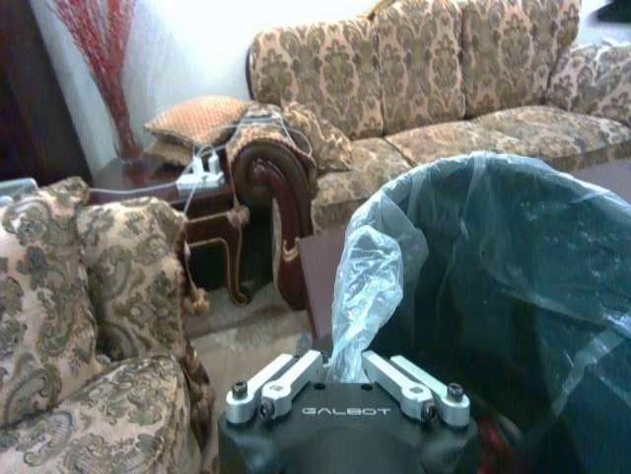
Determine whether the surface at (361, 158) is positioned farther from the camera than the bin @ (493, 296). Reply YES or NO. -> YES
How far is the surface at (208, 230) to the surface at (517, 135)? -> 1.60 m or so.
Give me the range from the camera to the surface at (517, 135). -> I'd say 1.67 m.
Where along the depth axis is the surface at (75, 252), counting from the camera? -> It's roughly 0.77 m from the lens.
